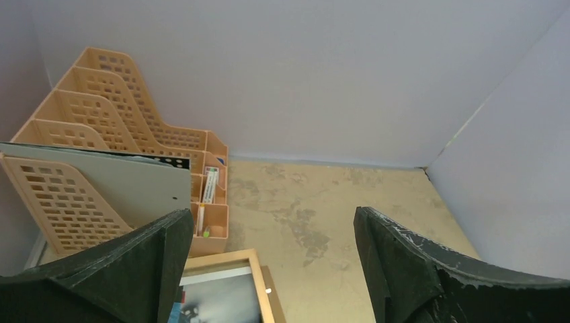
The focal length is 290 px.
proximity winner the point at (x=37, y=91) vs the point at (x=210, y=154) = point at (x=37, y=91)
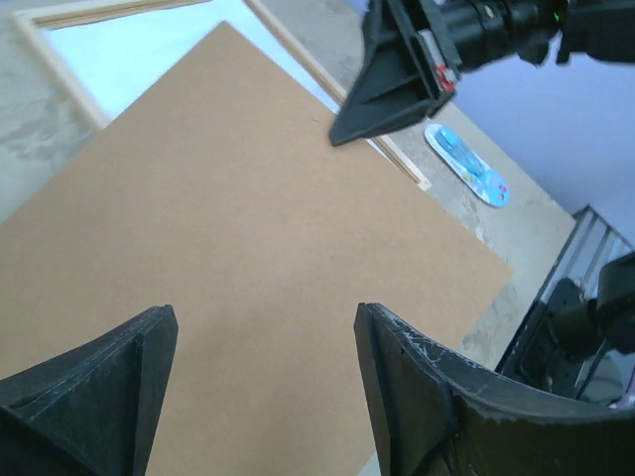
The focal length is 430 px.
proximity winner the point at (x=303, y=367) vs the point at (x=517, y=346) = point at (x=303, y=367)
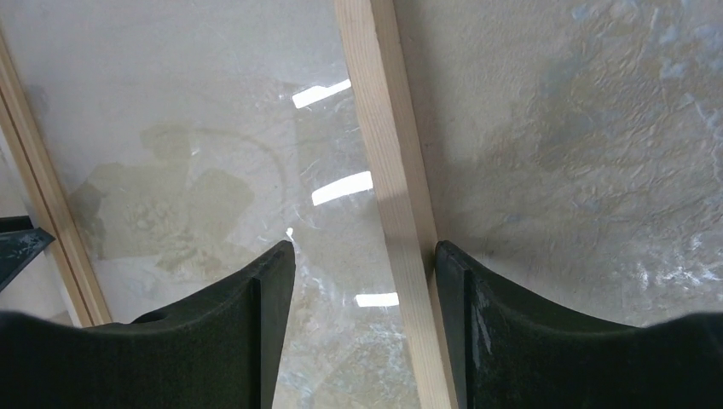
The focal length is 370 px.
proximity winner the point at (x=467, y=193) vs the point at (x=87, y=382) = point at (x=87, y=382)
